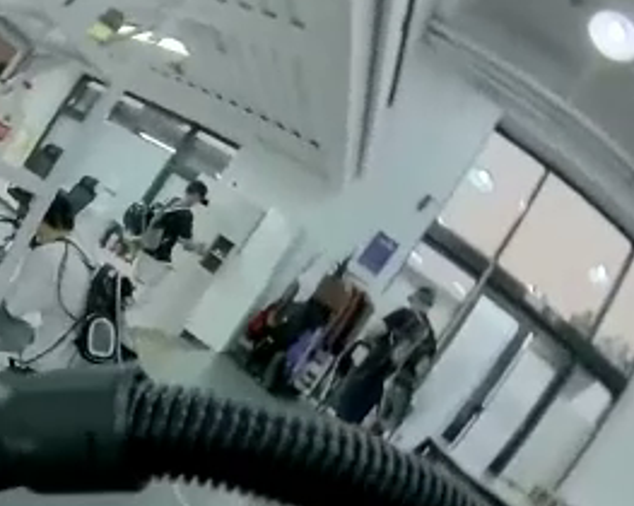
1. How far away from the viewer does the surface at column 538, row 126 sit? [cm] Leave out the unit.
466
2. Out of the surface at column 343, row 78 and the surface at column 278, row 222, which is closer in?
surface at column 343, row 78
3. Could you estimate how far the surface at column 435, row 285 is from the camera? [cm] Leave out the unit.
452
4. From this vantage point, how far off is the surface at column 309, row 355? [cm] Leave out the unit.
373
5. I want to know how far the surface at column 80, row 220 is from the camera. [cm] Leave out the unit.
426
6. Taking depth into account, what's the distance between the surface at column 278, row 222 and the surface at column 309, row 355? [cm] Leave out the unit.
151
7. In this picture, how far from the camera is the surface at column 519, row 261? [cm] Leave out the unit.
458
